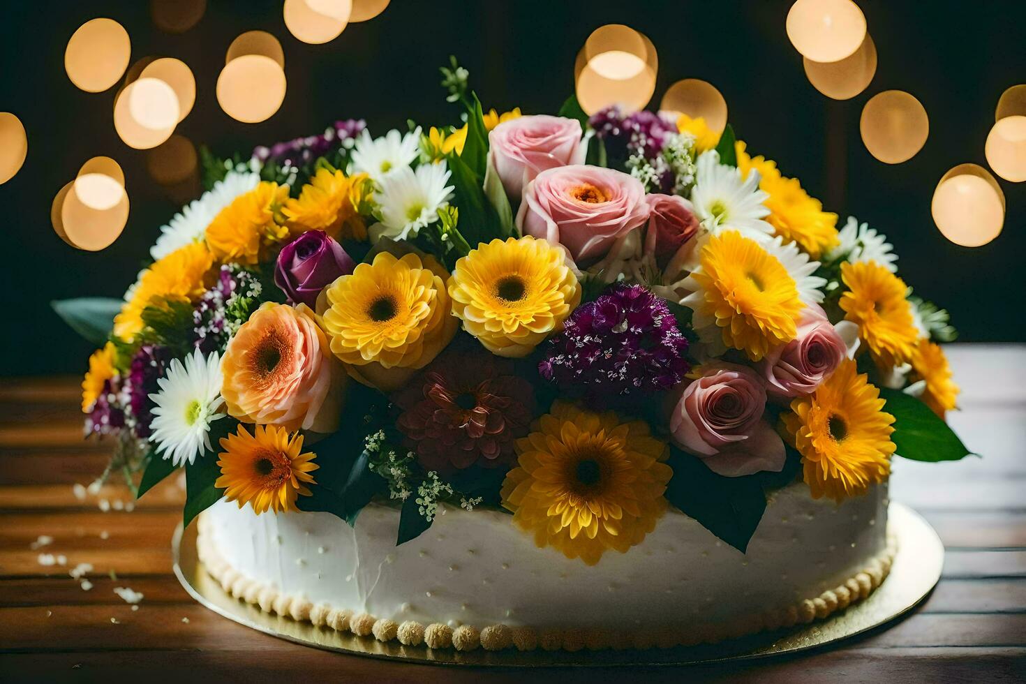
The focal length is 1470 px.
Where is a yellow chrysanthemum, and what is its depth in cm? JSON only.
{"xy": [588, 483], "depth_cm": 52.1}
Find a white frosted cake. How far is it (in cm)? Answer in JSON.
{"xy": [548, 585], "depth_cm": 53.3}
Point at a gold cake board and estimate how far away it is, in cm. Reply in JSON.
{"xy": [768, 644], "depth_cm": 53.9}
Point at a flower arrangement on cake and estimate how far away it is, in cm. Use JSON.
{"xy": [521, 342], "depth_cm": 51.7}
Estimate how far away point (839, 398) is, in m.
0.552
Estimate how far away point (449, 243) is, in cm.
55.3
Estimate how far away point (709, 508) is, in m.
0.526
